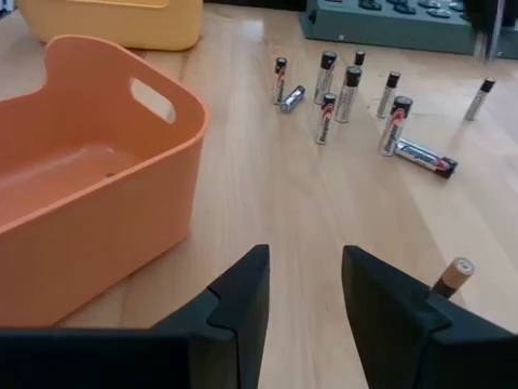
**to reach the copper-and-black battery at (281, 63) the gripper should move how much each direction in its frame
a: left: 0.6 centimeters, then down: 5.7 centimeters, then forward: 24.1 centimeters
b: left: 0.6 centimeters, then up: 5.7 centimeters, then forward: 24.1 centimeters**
b

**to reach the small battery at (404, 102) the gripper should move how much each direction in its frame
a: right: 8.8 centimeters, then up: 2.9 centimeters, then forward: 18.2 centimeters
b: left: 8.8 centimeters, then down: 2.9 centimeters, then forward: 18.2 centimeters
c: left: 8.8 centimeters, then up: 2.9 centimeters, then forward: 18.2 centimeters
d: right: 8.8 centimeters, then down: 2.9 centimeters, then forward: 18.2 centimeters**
a

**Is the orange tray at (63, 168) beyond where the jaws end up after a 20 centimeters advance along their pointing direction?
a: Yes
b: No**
b

